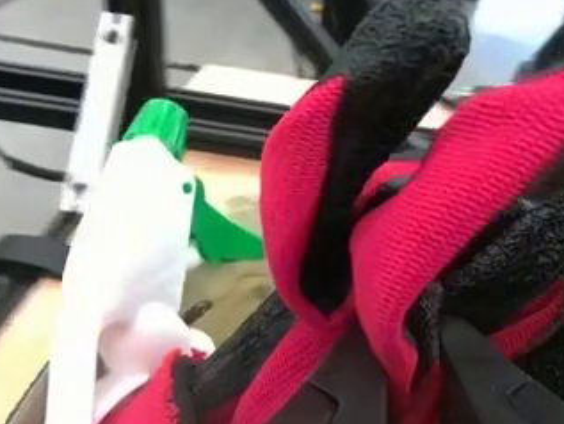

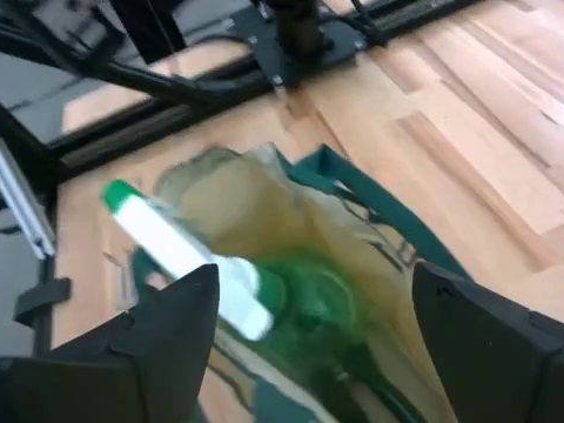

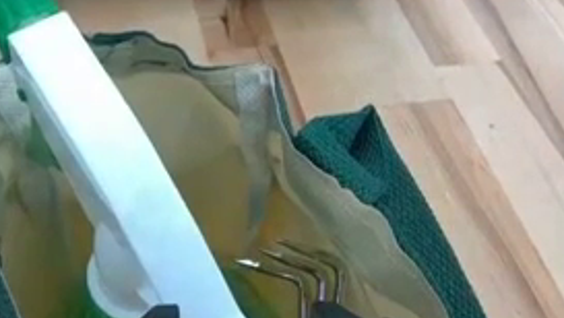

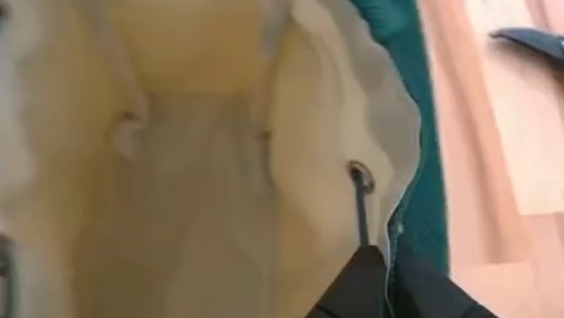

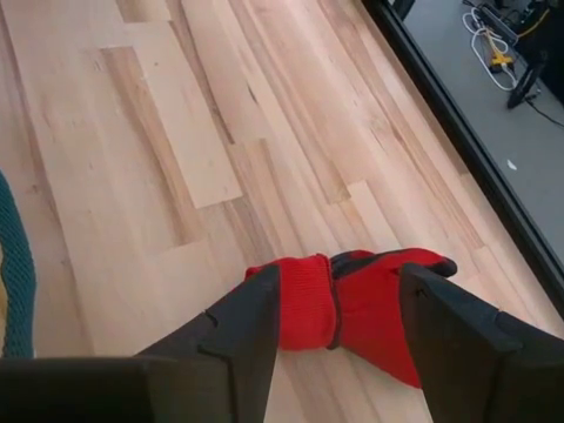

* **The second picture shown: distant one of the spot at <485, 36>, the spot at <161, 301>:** the spot at <485, 36>
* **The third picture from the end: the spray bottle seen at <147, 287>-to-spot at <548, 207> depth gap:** 0.246 m
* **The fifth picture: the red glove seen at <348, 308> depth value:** 0.262 m
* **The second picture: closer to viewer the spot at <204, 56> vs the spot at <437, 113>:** the spot at <437, 113>
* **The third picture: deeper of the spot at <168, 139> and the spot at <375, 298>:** the spot at <168, 139>
